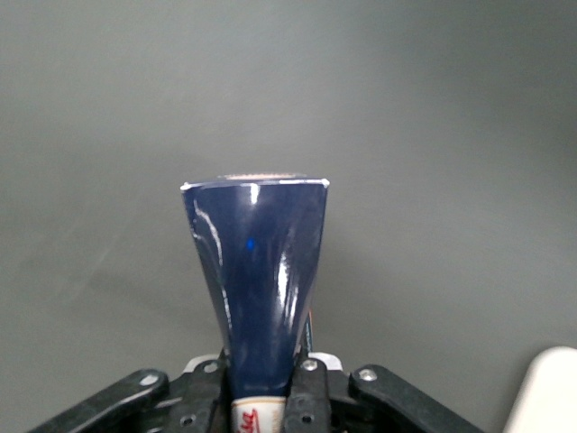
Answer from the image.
- pixel (134, 268) distance to camera: 32.5 centimetres
- pixel (431, 286) distance to camera: 33.7 centimetres
- pixel (306, 343) distance to camera: 13.9 centimetres
- pixel (508, 46) distance to camera: 31.0 centimetres
- pixel (448, 51) distance to camera: 30.9 centimetres
- pixel (420, 158) distance to camera: 32.0 centimetres
- distance from camera to pixel (331, 139): 31.5 centimetres
